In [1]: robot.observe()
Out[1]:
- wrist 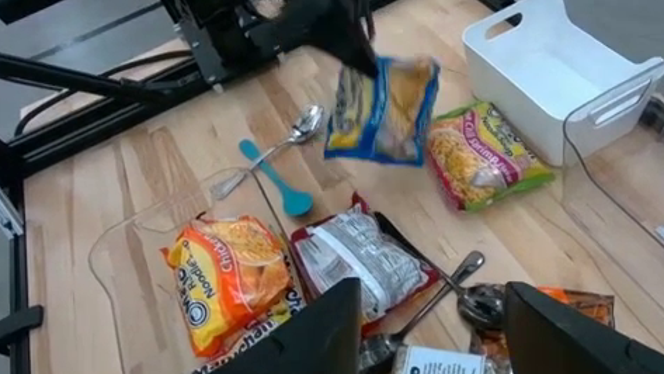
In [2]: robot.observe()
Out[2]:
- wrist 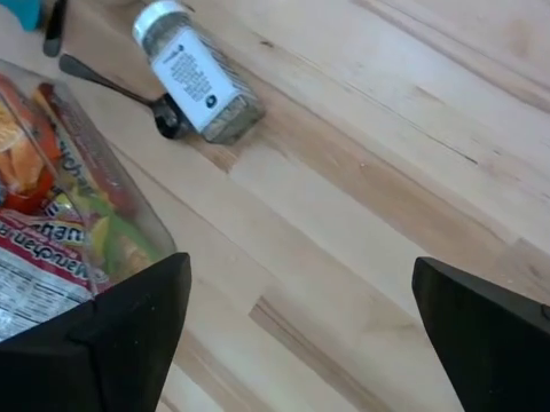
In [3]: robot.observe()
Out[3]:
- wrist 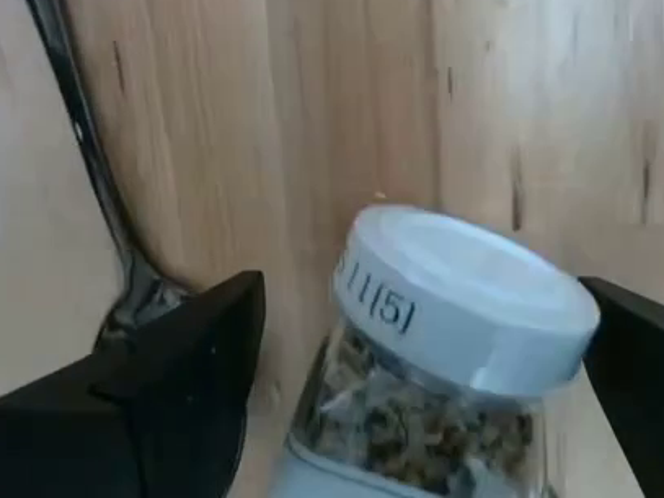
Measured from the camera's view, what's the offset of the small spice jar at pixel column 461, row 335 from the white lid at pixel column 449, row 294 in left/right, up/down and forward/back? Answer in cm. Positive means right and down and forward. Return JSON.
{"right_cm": 0.2, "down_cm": 0.6, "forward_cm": -0.1}
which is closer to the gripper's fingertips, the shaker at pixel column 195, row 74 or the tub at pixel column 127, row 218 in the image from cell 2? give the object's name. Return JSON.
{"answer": "shaker"}
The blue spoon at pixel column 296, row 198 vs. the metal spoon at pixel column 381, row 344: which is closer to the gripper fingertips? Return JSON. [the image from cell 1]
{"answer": "metal spoon"}
